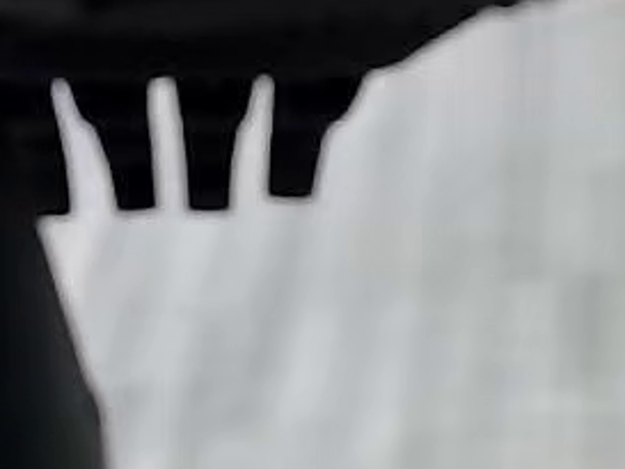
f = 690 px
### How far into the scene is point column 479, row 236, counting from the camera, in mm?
around 813mm

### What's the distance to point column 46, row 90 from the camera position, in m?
around 0.115m

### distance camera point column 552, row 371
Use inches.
around 29.2in

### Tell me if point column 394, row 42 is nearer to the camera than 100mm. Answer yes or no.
yes

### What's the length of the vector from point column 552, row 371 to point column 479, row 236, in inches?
around 6.3in

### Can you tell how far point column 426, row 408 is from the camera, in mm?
around 717mm

